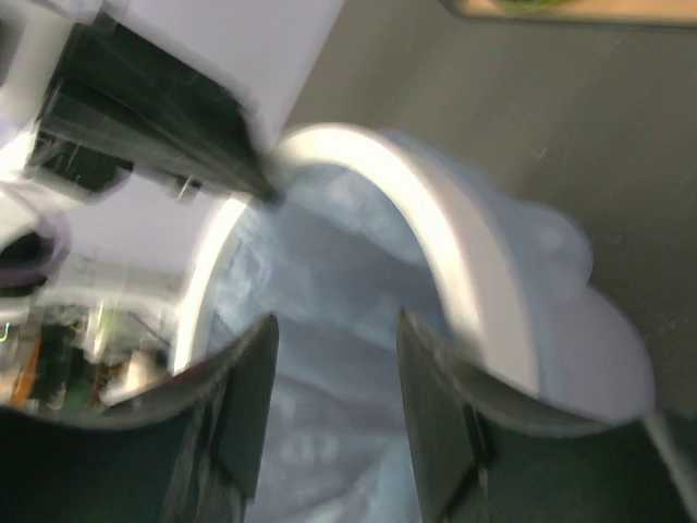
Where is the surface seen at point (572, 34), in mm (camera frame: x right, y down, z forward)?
(215, -222, 405)

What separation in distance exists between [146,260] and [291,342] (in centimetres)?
75.2

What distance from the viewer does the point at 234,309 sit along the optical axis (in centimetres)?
30.9

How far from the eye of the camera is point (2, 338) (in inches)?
35.06

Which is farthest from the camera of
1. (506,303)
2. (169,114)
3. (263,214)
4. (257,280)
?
(257,280)

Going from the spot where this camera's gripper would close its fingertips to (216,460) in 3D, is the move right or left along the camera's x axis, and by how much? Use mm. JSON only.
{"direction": "left", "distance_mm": 20}

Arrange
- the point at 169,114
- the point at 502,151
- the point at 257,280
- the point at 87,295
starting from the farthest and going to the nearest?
1. the point at 87,295
2. the point at 502,151
3. the point at 257,280
4. the point at 169,114

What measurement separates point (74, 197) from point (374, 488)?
1.080 ft

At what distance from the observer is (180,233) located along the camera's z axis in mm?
952

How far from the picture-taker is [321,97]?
720 millimetres

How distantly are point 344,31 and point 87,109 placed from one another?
1.971 feet

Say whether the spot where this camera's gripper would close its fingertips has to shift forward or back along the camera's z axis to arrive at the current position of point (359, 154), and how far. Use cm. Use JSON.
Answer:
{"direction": "forward", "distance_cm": 3.6}

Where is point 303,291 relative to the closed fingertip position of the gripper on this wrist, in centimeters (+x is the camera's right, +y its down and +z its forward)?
(-3.0, -0.1, 16.9)

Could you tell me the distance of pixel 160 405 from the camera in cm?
7.3

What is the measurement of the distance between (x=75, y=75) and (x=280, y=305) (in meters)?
0.186

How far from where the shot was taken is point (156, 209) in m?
0.894

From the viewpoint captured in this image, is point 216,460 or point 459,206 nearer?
point 216,460

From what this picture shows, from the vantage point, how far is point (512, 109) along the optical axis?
441 mm

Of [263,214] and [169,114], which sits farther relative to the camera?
[263,214]

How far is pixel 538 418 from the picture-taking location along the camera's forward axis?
0.064 meters

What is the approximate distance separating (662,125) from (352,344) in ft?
0.998

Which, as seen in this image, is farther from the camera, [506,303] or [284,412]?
[284,412]

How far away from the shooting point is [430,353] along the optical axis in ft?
0.345

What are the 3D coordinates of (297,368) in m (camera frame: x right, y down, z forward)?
(-0.039, 0.079, 0.327)

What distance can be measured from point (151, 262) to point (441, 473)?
994 millimetres

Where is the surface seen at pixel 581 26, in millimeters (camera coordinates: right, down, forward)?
(220, -226, 399)

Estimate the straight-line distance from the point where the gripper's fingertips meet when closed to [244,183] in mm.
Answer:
106
